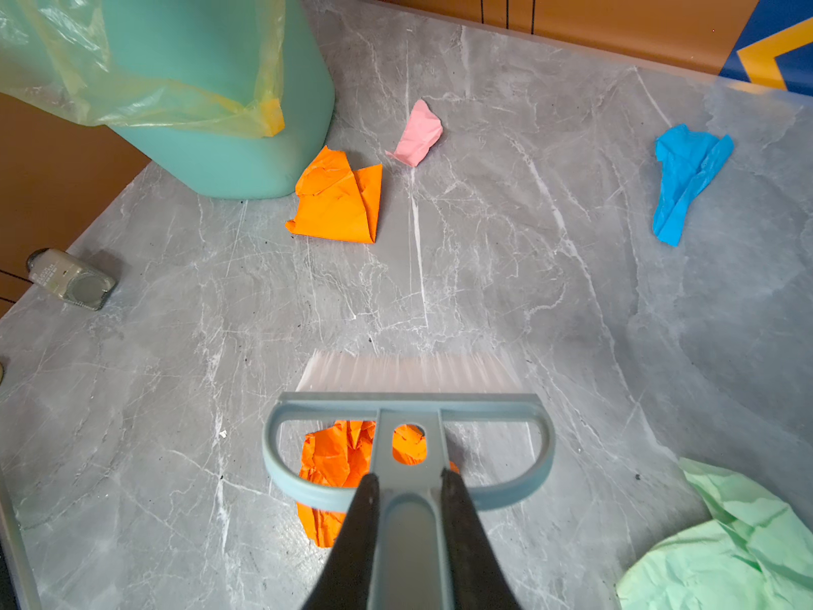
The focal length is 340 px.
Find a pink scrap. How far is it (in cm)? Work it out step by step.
Pixel: (424, 130)
Opposite edges: (402, 162), (432, 112)
Apparent size = √((432 - 402)² + (162 - 112)²) = 58 px
Real size ≈ 6.7 cm
Distance from the camera = focal length × real size / apparent size = 340 × 6.7 / 58 = 39.3 cm
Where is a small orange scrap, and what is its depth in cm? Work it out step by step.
Pixel: (339, 193)
Opposite edges: (329, 239), (342, 151)
Apparent size = √((342 - 329)² + (239 - 151)²) = 89 px
Real size ≈ 9.1 cm
Distance from the camera = focal length × real size / apparent size = 340 × 9.1 / 89 = 34.8 cm
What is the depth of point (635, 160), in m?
0.303
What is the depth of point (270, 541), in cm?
26.5
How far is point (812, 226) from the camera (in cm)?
24.8
